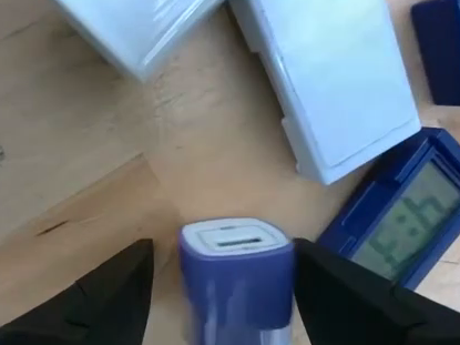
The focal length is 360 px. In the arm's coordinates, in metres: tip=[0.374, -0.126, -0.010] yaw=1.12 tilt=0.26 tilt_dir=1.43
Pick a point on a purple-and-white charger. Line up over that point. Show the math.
Purple-and-white charger: at (236, 285)
Spot straight below the gripper: (224, 251)
Offset right in the image: about -0.004 m
Offset up in the image: about 0.002 m
Image right, in the arm's axes = (cos(yaw), sin(yaw)) = (cos(1.12), sin(1.12)) = (0.436, 0.900)
Image up, in the arm's axes = (-sin(yaw), cos(yaw)) = (-0.900, 0.436)
Move = offset right * image right + offset up * image up = -0.004 * (0.436, 0.900) + 0.002 * (-0.900, 0.436) = (-0.004, -0.003) m
Goal = tip + move = (0.374, -0.126) + (-0.004, -0.003) = (0.370, -0.129) m
Distance to move = sqrt((-0.004)^2 + (-0.003)^2) = 0.005 m
Lined up already (within 0.02 m)? 0.005 < 0.02, so yes
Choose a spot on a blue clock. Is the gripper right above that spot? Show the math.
Blue clock: at (408, 219)
Spot straight below the gripper: (224, 251)
Offset right in the image: about 0.058 m
Offset up in the image: about 0.009 m
Image right, in the arm's axes = (cos(yaw), sin(yaw)) = (cos(1.12), sin(1.12)) = (0.436, 0.900)
Image up, in the arm's axes = (-sin(yaw), cos(yaw)) = (-0.900, 0.436)
Move = offset right * image right + offset up * image up = 0.058 * (0.436, 0.900) + 0.009 * (-0.900, 0.436) = (0.017, 0.056) m
Goal = tip + move = (0.374, -0.126) + (0.017, 0.056) = (0.391, -0.070) m
Distance to move = sqrt(0.017^2 + 0.056^2) = 0.059 m
Lined up (within 0.02 m)? 0.059 >= 0.02, so no
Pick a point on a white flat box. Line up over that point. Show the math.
White flat box: at (325, 69)
Spot straight below the gripper: (224, 251)
Offset right in the image: about 0.022 m
Offset up in the image: about 0.053 m
Image right, in the arm's axes = (cos(yaw), sin(yaw)) = (cos(1.12), sin(1.12)) = (0.436, 0.900)
Image up, in the arm's axes = (-sin(yaw), cos(yaw)) = (-0.900, 0.436)
Move = offset right * image right + offset up * image up = 0.022 * (0.436, 0.900) + 0.053 * (-0.900, 0.436) = (-0.038, 0.043) m
Goal = tip + move = (0.374, -0.126) + (-0.038, 0.043) = (0.336, -0.083) m
Distance to move = sqrt((-0.038)^2 + 0.043^2) = 0.057 m
Lined up already (within 0.02 m)? 0.057 >= 0.02, so no
